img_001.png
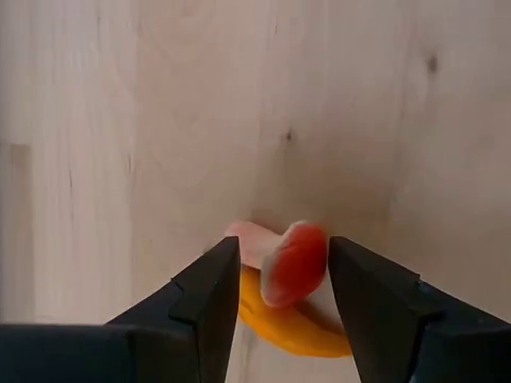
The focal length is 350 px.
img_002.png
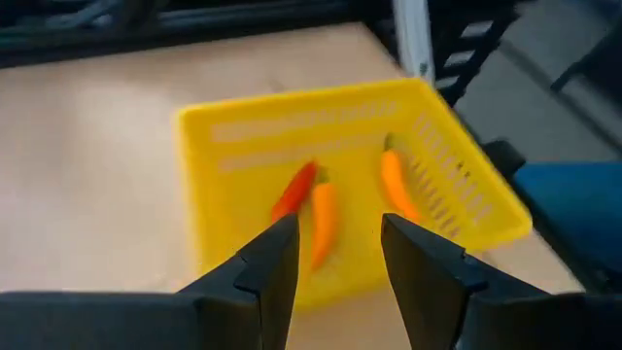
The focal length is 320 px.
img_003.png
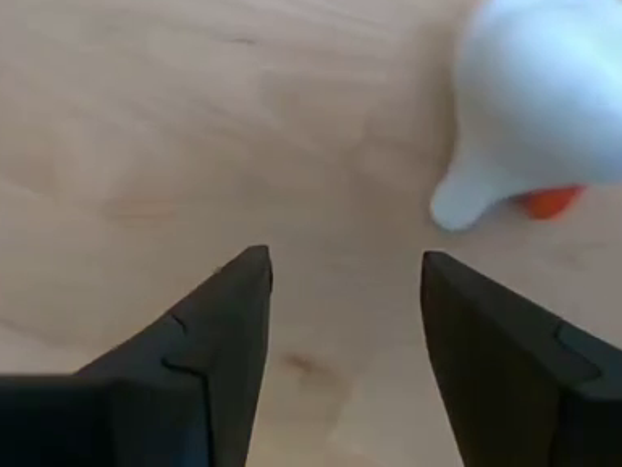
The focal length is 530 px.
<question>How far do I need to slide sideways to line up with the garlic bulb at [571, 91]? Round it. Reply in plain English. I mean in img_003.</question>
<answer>Around 5 centimetres to the right.</answer>
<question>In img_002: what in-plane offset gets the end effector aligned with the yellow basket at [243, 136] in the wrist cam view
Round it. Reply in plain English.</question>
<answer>5 centimetres to the left and 2 centimetres up should do it.</answer>
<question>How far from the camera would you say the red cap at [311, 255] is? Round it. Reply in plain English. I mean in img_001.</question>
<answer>Around 11 centimetres.</answer>
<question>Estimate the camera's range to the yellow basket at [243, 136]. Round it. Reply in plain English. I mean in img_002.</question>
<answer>It's roughly 18 centimetres from the lens.</answer>
